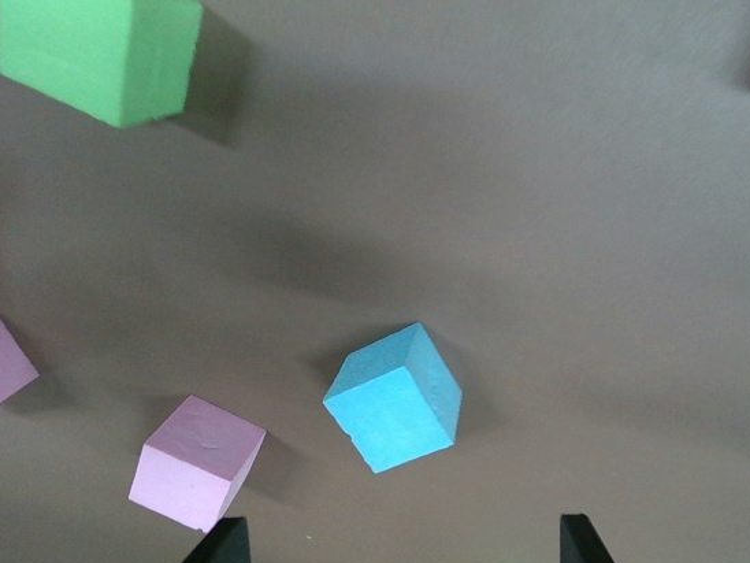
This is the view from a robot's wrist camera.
(1) Which horizontal direction in the frame leads the small pink foam cube located at [17, 370] to the pink block located at [196, 459]?
Options: right | left
Solution: right
(2) If the robot picked up the small pink foam cube located at [17, 370], which horizontal direction would it need to carry it to reach the blue block located at [393, 396]?
Options: right | left
Solution: right
(3) Does moving the gripper forward 24 centimetres result in the fingertips passing the pink block located at [196, 459]?
Options: No | Yes
Solution: Yes
(4) In the wrist camera image, which vertical direction is the pink block located at [196, 459] from the small pink foam cube located at [17, 370]? Reply with down or up.
Options: up | down
Solution: down
